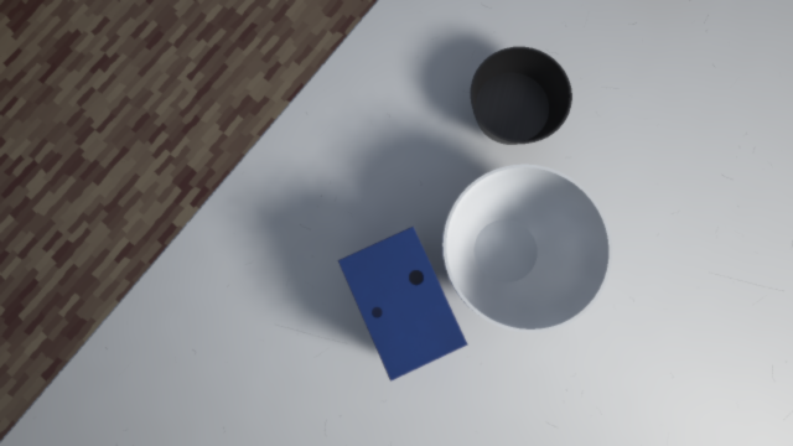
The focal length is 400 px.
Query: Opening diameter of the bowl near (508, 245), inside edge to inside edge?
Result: Approximately 95 mm
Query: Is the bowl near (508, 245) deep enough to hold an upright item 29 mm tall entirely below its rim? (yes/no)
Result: Yes
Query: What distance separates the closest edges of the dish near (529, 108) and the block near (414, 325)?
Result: Approximately 84 mm
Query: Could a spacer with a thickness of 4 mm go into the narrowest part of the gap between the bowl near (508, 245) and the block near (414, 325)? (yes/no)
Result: Yes
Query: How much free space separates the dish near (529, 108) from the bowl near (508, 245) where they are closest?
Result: Approximately 23 mm
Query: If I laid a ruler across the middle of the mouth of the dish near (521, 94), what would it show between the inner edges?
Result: Approximately 65 mm
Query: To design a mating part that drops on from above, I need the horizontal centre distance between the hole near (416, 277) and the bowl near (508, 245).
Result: Approximately 68 mm
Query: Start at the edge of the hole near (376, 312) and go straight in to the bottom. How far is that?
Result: Approximately 4 mm
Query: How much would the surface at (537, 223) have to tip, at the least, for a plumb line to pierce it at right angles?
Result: Approximately 40 deg
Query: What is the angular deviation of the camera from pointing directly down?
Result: Approximately 7 deg
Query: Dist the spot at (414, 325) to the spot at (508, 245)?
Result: Approximately 98 mm
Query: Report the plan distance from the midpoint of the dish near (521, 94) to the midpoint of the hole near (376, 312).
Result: Approximately 171 mm
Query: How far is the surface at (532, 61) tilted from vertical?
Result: Approximately 16 deg
